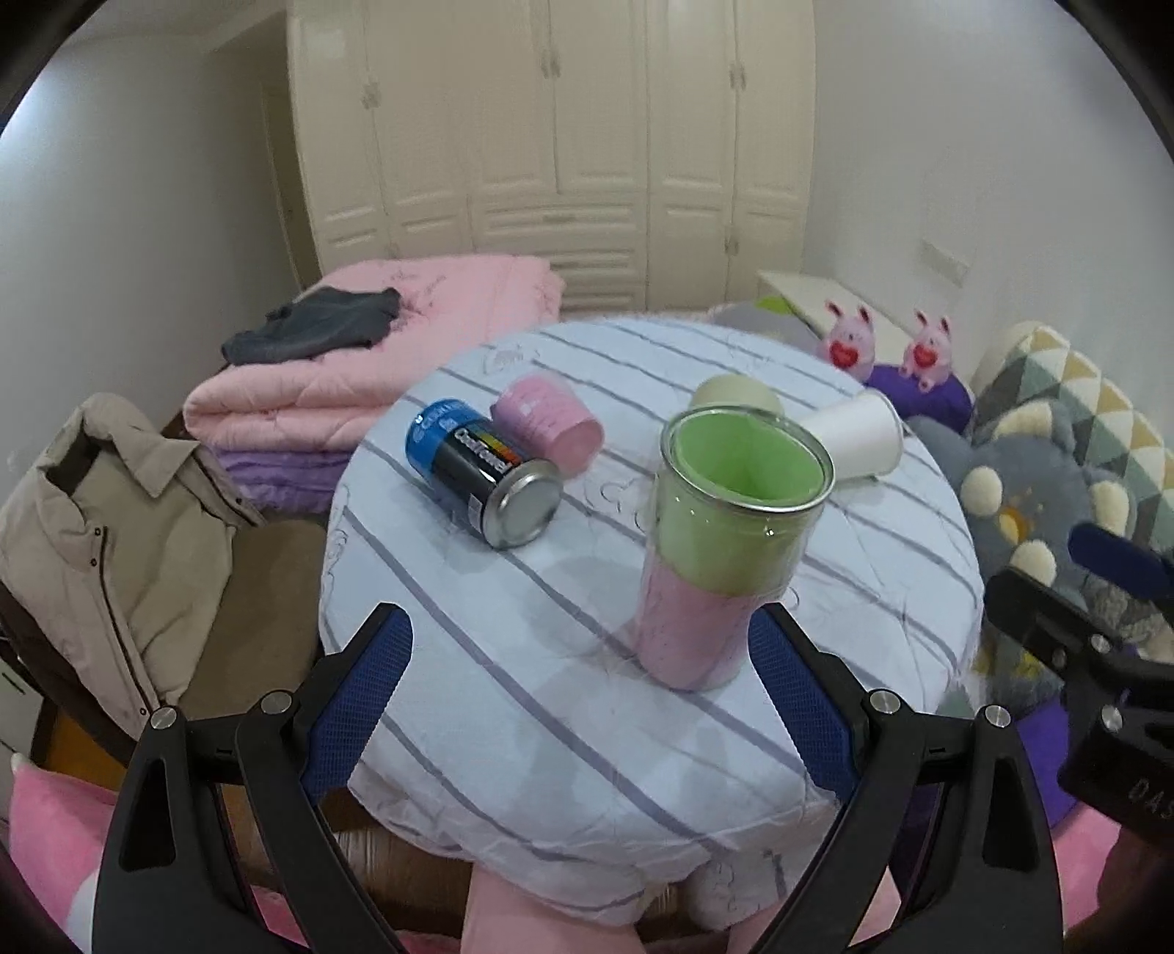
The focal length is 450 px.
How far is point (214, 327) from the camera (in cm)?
204.7
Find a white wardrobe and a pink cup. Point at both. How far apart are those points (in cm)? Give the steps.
White wardrobe: pixel (633, 144), depth ≈ 152.1 cm
Pink cup: pixel (540, 409), depth ≈ 32.4 cm
Difference in the image plane ≈ 140.6 cm
Depth difference = 152.1 − 32.4 = 119.7 cm
Total distance = √(difference in the image plane² + depth difference²) = √(140.6² + 119.7²) = 184.7 cm
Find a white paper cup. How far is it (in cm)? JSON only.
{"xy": [862, 432], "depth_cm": 29.1}
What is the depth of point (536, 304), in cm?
119.1
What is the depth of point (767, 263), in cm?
186.1
